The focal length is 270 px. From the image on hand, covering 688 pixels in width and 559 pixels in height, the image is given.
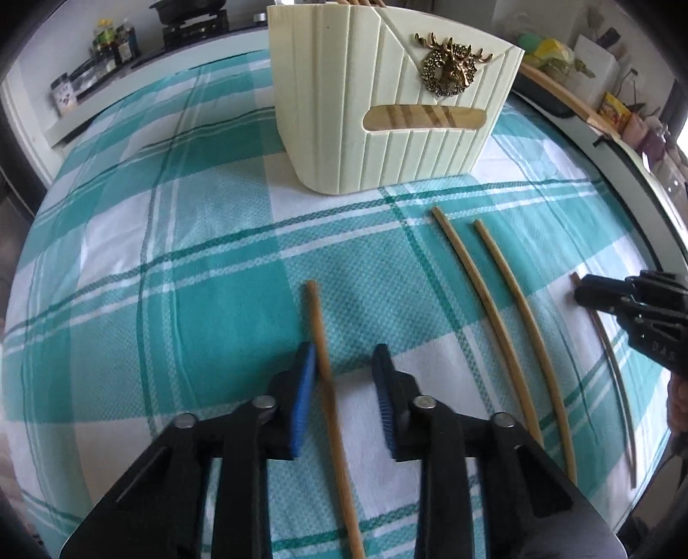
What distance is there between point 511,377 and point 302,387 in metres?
0.116

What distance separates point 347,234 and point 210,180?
4.68 inches

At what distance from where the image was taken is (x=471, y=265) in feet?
0.489

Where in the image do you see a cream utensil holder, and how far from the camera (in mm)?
(387, 107), 121 mm

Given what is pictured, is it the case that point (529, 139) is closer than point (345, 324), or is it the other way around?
point (345, 324)

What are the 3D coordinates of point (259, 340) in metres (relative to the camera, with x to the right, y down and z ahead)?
(-0.041, 0.028, 0.126)

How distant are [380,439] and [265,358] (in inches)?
2.65

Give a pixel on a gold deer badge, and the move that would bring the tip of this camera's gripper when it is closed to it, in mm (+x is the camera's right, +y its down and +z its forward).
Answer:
(449, 69), offset (59, -151, -31)

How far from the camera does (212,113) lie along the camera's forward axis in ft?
0.765

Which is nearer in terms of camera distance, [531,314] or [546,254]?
[531,314]

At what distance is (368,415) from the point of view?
112 millimetres

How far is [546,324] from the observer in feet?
0.446

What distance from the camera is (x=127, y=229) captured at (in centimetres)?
15.4

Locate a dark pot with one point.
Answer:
[188, 10]

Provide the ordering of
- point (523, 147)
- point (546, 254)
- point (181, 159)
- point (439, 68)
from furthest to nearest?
point (523, 147)
point (181, 159)
point (546, 254)
point (439, 68)

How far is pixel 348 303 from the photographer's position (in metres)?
0.138

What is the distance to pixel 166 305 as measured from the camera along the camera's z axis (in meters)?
0.131

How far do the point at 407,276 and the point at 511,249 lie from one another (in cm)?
8.9

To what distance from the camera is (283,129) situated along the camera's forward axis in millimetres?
182

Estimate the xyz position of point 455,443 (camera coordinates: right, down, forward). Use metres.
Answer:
(0.031, 0.043, 0.058)
